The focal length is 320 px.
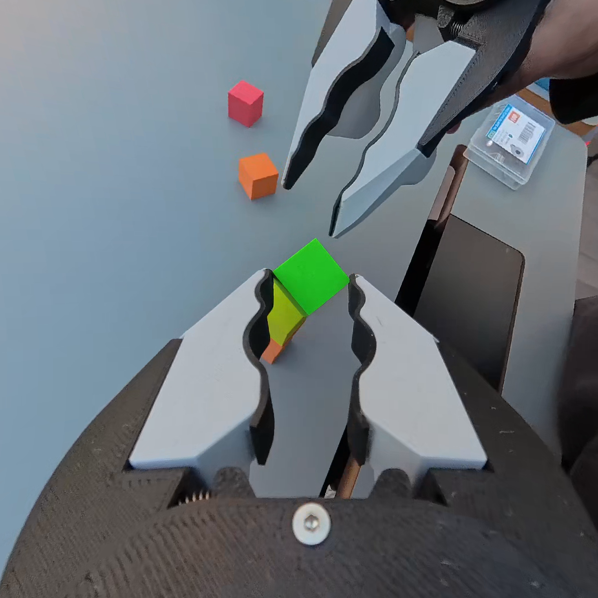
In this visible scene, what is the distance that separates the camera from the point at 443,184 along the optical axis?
0.366 meters

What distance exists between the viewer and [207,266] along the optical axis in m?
0.263

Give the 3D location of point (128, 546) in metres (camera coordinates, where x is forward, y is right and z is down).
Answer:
(0.048, -0.025, 0.037)

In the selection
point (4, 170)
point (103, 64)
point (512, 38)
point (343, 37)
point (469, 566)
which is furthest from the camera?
point (103, 64)

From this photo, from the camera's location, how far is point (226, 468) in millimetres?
60

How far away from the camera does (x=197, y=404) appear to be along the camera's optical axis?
7.5 cm

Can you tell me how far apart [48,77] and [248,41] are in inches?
8.40

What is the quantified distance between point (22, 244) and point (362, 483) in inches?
11.77

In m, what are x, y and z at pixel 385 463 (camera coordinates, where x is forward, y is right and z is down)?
(0.068, 0.020, 0.037)

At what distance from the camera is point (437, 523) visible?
0.048 m

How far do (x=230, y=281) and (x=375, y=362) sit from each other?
19.4 centimetres

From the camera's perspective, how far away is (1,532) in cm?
17.7

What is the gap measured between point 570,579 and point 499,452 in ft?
0.067

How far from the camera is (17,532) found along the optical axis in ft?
0.584

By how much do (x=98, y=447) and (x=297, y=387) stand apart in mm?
177

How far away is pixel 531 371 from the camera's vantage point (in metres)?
0.275

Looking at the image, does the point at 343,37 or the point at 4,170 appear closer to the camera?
the point at 343,37

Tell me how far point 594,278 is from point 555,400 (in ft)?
5.611

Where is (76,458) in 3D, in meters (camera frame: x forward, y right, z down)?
(0.065, -0.044, 0.032)

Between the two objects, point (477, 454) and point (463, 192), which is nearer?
point (477, 454)

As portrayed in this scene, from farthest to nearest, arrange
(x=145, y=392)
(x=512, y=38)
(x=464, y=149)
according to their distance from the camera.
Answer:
(x=464, y=149)
(x=512, y=38)
(x=145, y=392)

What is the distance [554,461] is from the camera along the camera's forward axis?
0.060 meters

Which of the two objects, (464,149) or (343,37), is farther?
(464,149)
